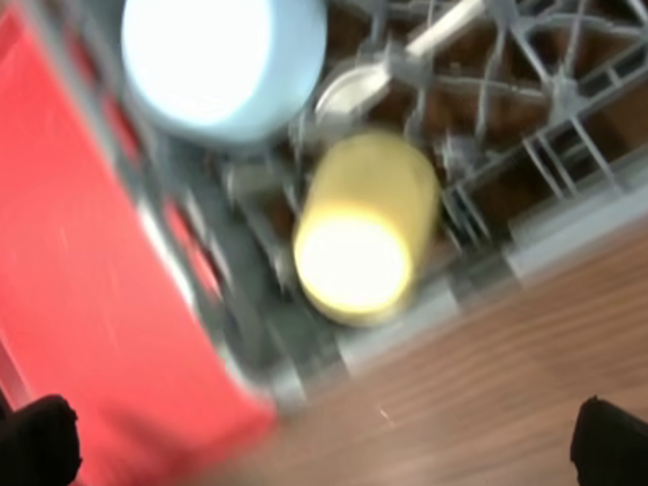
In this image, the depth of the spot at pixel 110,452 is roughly 49.6 centimetres.
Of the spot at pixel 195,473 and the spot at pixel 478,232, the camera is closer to the spot at pixel 478,232.
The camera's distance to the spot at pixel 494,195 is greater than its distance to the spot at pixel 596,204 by 9.3 centimetres.
